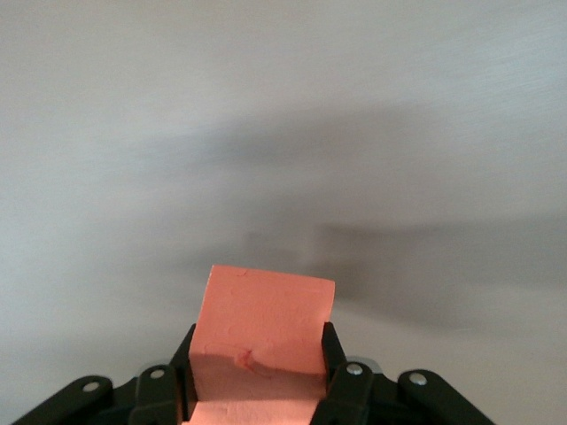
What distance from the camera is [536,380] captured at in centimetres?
21.8

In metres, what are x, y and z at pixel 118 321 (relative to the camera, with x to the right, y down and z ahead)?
(-0.154, 0.100, 0.314)

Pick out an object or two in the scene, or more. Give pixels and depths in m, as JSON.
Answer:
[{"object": "orange block", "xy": [262, 342], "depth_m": 0.144}]

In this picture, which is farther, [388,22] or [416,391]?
[388,22]

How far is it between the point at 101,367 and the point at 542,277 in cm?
38.1

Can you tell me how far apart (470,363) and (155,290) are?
246 millimetres

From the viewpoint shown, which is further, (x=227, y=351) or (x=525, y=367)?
(x=525, y=367)

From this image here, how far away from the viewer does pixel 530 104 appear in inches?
7.06

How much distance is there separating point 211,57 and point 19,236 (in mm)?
258

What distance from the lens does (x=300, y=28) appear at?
0.202 metres

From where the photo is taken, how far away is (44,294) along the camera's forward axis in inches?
13.10

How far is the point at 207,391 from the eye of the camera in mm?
138

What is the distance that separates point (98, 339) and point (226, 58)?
0.937 feet

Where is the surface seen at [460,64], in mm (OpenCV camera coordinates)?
(94, -81, 184)

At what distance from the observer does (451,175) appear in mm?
200

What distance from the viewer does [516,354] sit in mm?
217

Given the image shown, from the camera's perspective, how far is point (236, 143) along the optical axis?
234 millimetres

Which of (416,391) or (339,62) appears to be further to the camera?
(339,62)
